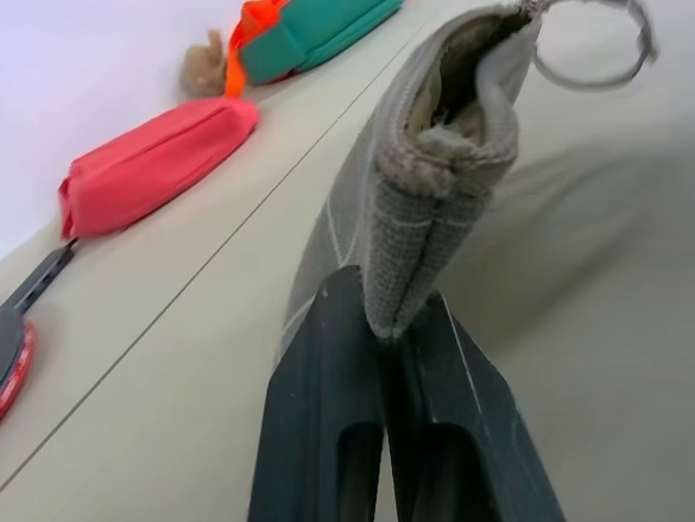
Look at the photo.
How far back from the lens is the grey plaid pouch @ <433, 194>?
5.6 cm
Please tell me the depth of point <117, 212> as seen from the camera.
43.0 cm
Depth reading at point <170, 283>?
29.8 cm
Give the depth of point <282, 382> relative to the camera.
6.4 cm
